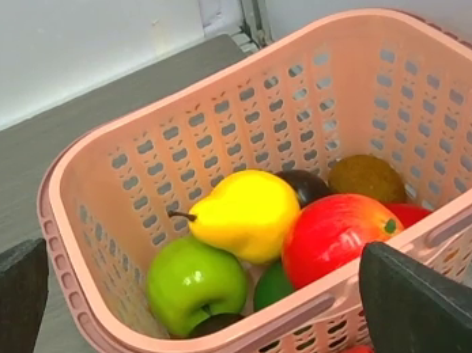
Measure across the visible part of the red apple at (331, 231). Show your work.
Physical size ≈ 7.5 cm
Edge pixels: (282, 258), (382, 204)
Size in the image = √((382 − 282)² + (258 − 204)²) = 114 px
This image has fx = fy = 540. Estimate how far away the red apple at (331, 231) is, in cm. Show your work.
Depth = focal length × physical size ÷ size in the image = 540 × 7.5 ÷ 114 = 35.5 cm
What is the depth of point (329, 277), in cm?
27.1
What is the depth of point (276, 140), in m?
0.45
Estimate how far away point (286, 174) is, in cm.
45.2
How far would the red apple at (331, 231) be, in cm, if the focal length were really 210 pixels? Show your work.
Depth = focal length × physical size ÷ size in the image = 210 × 7.5 ÷ 114 = 13.8 cm
